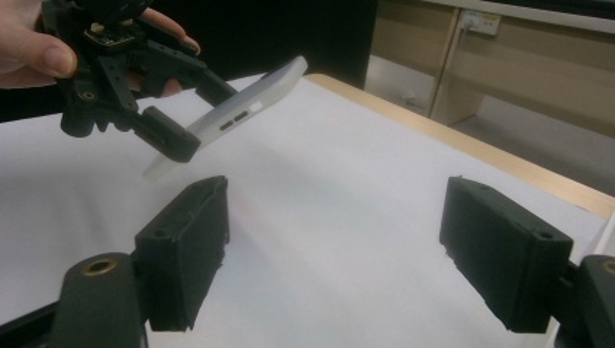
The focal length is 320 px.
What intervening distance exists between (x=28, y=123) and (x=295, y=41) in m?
1.231

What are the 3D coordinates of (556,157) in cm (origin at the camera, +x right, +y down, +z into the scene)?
(138.6, -9.5, 174.2)

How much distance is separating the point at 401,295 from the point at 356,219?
3.40 inches

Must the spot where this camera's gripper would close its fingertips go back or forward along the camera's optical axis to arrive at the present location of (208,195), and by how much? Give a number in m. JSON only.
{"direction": "back", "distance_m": 0.028}

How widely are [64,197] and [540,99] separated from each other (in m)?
1.717

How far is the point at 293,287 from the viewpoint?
0.245 meters

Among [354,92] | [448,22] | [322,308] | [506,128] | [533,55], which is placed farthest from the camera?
[506,128]

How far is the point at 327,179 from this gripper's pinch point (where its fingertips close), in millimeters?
252

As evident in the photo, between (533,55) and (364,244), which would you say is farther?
(533,55)

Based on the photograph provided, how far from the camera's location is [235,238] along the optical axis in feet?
0.932

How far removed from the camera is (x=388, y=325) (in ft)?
0.732

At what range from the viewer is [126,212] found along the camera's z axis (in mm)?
304

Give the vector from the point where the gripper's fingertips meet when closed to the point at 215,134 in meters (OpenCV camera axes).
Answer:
(-0.070, -0.033, 0.096)

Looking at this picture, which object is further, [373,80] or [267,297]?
[373,80]

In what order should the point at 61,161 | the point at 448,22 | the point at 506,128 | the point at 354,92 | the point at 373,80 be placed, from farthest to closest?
the point at 373,80 > the point at 506,128 > the point at 448,22 > the point at 354,92 > the point at 61,161

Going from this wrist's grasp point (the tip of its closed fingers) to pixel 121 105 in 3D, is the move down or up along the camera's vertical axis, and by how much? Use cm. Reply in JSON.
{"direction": "up", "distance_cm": 4.9}

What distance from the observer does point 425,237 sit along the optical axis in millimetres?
295

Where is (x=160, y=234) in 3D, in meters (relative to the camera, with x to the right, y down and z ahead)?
(-0.031, 0.013, 0.067)

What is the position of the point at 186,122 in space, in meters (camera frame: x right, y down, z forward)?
(-0.175, -0.075, 0.455)

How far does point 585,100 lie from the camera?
1.290 m

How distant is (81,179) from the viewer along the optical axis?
341 millimetres

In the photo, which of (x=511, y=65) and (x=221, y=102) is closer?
(x=221, y=102)

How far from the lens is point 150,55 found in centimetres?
24.5

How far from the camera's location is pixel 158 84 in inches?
10.70

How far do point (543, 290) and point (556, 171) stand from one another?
6.526 ft

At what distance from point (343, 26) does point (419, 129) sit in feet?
3.666

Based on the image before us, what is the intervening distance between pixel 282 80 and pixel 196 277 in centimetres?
14.2
